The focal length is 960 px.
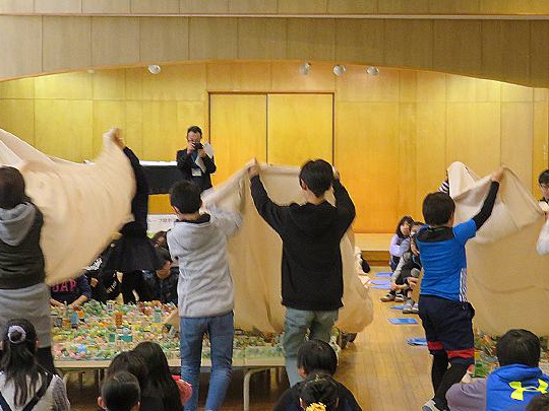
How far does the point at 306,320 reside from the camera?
548 centimetres

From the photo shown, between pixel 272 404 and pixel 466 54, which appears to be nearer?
pixel 272 404

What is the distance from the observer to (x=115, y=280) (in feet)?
27.8

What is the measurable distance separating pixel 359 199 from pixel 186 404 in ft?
30.7

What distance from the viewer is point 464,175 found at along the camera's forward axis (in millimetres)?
6458

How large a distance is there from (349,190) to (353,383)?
26.5 feet

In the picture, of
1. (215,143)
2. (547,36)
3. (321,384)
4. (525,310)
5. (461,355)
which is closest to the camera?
(321,384)

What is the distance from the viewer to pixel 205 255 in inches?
217

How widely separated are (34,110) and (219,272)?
391 inches

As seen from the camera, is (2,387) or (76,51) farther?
(76,51)

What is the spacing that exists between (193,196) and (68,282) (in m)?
2.69

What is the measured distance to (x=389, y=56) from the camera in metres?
12.1

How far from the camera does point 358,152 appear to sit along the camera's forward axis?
1472 cm

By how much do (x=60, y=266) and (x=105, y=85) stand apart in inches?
359

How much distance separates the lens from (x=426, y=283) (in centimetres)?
544

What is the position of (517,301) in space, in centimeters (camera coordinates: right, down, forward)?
(171, 68, 664)

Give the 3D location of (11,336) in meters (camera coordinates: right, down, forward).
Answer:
(-1.19, 0.60, 4.48)

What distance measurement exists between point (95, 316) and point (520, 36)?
7.08 m

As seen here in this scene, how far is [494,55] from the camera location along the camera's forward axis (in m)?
12.1

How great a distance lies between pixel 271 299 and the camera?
6394 mm

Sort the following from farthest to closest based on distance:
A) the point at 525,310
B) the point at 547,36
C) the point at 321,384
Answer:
1. the point at 547,36
2. the point at 525,310
3. the point at 321,384

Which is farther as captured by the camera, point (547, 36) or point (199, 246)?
point (547, 36)

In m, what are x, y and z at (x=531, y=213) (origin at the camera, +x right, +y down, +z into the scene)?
(1.69, 0.05, 6.22)
